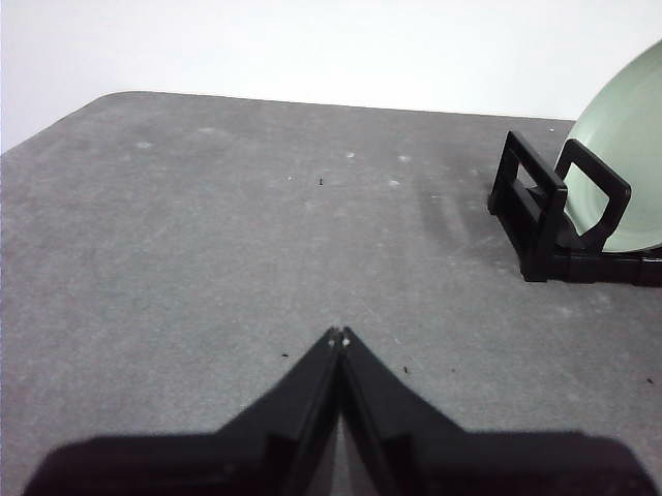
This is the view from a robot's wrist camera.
the spot at pixel x=596, y=430 camera depth (inches):
9.7
the spot at pixel x=306, y=65 / the spot at pixel x=118, y=117 distance (inches):
10.4
sensor-to-spot at pixel x=306, y=65 distance (inches):
26.6
depth to the spot at pixel x=252, y=152 (inches):
20.9
point-to-point distance the spot at pixel x=602, y=346–the spot at pixel x=30, y=286 (inches):
14.8
the spot at pixel x=596, y=430 to the spot at pixel x=449, y=114 straight line (inches):
21.1
